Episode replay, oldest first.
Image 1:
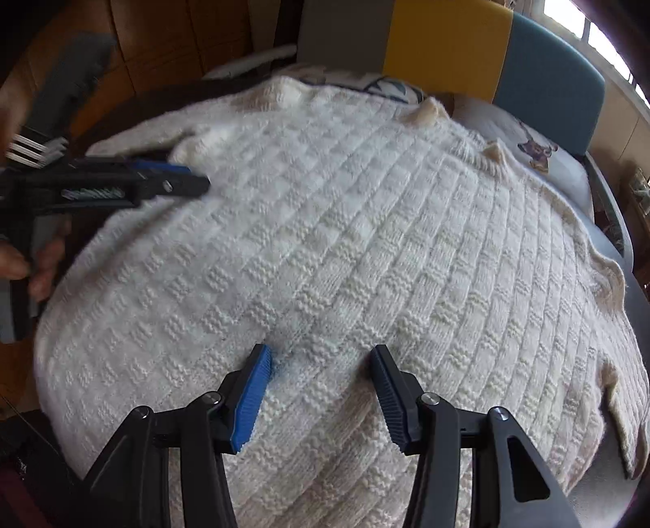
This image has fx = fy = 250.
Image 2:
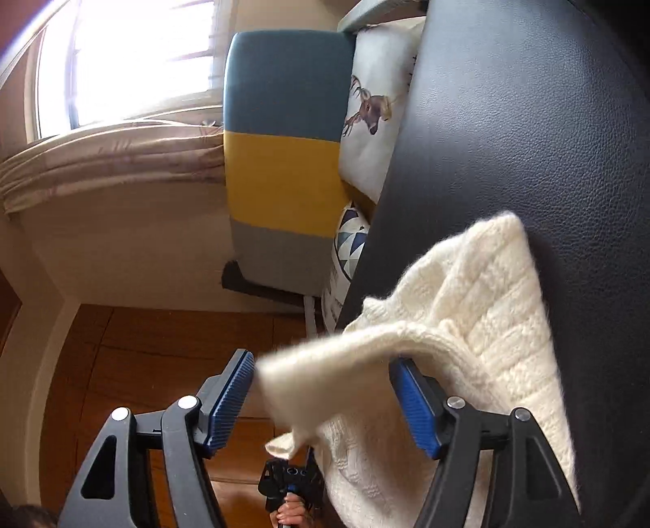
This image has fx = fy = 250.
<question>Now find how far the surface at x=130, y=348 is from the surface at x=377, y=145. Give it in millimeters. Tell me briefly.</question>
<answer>It comes to 1827 mm.</answer>
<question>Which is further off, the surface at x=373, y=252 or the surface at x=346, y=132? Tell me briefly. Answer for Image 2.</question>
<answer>The surface at x=346, y=132 is farther.</answer>
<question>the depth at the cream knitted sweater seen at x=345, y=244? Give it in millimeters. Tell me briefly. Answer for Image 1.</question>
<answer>About 154 mm.</answer>
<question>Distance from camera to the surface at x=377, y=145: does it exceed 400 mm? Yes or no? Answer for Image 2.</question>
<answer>Yes</answer>
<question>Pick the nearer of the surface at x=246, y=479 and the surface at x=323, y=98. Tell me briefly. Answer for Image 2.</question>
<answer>The nearer one is the surface at x=323, y=98.</answer>
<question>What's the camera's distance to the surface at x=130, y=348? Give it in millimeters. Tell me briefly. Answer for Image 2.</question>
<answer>Around 1315 mm.</answer>
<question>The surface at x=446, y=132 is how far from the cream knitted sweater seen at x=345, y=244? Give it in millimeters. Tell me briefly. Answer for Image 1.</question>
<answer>roughly 208 mm</answer>
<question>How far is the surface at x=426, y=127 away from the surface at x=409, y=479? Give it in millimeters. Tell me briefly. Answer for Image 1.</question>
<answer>Roughly 313 mm.</answer>
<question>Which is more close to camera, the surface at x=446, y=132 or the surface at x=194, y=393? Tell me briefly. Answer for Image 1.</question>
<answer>The surface at x=194, y=393 is nearer the lens.</answer>
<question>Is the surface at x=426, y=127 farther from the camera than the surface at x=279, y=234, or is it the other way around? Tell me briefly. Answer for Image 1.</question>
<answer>The surface at x=426, y=127 is further.</answer>
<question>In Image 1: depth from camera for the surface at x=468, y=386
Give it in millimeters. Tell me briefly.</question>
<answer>It's 111 mm away.</answer>
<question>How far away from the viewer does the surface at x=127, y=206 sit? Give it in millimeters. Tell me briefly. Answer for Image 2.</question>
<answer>About 977 mm from the camera.</answer>
